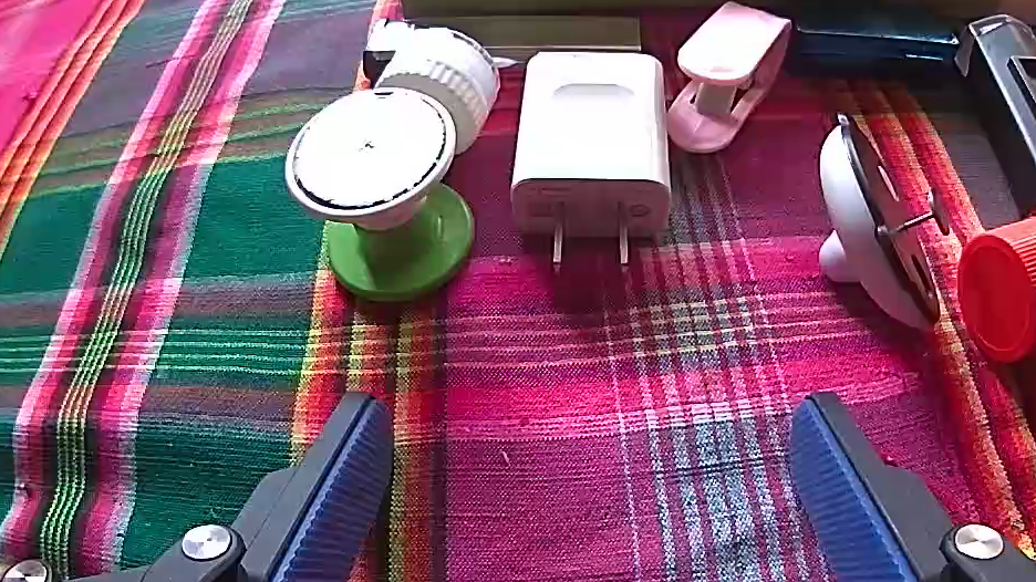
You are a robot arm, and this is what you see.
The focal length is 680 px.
Query: For someone behind the camera facing the same way, is the pink clip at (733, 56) on their right-hand side?
Result: Yes.
Query: If the pink clip were pushed sideways toward the image's nearest edge, would it go right or left?
Result: Right.
